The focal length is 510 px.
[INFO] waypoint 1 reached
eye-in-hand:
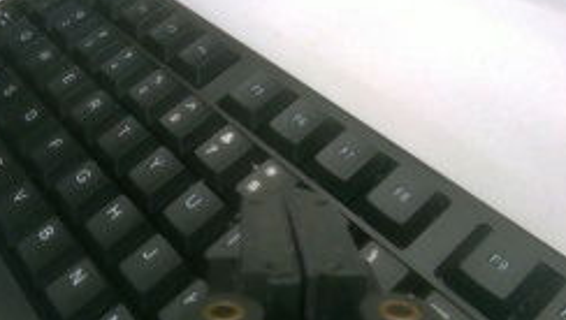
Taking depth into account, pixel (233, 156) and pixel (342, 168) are 3cm apart.
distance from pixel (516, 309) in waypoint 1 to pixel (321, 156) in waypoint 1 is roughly 6cm
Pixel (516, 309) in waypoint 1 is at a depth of 11cm.
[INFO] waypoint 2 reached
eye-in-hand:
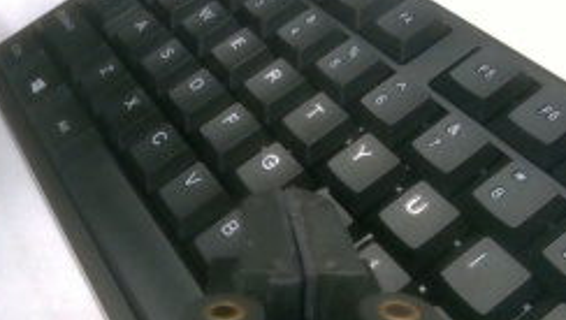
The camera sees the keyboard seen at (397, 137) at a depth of 13cm.
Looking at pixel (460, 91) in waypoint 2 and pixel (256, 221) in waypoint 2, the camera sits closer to pixel (256, 221) in waypoint 2.
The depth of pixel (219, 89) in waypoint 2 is 15cm.
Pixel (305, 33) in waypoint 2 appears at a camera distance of 16cm.
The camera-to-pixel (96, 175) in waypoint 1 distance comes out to 15cm.
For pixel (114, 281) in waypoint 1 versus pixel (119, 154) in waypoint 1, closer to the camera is pixel (114, 281) in waypoint 1.
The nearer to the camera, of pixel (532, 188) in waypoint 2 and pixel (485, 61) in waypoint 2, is pixel (532, 188) in waypoint 2.
